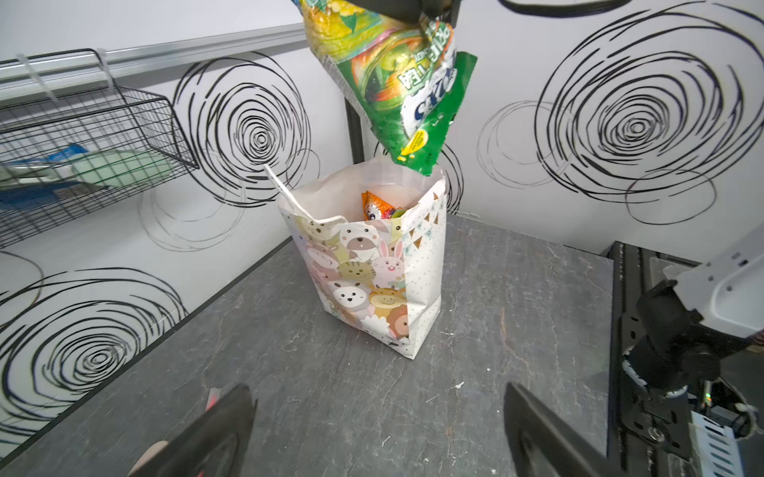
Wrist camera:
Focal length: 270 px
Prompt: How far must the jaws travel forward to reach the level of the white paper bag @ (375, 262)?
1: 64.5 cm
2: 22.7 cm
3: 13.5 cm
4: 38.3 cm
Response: 2

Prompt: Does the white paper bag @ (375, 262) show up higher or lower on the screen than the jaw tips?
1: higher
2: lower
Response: 1

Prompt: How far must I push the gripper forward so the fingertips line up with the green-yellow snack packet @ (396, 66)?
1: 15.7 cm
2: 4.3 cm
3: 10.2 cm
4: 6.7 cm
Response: 1

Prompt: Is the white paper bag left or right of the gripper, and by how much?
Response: Left by 0.5 cm

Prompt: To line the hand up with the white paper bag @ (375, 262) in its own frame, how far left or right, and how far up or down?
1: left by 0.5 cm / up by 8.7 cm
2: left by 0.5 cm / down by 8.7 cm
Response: 2

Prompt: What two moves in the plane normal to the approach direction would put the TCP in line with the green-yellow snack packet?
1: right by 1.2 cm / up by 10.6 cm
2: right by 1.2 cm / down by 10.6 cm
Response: 1

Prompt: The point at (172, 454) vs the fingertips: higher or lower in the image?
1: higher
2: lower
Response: 2

